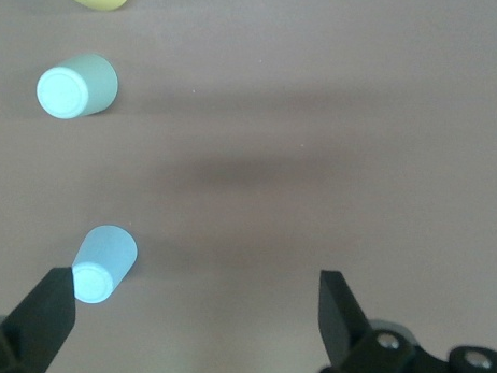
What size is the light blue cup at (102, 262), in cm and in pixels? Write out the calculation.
Actual size ≈ 10.3 cm
Opposite edges: (83, 302), (120, 228)
Size in the image = √((120 − 83)² + (302 − 228)²) = 83 px
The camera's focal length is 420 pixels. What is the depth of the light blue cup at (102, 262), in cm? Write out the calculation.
Depth = focal length × actual size / size in the image = 420 × 10.3 / 83 = 52.1 cm
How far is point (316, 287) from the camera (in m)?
0.586
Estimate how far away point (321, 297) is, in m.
0.146
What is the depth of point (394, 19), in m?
0.498
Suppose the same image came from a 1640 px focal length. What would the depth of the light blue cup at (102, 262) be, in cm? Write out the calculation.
Depth = focal length × actual size / size in the image = 1640 × 10.3 / 83 = 203.5 cm
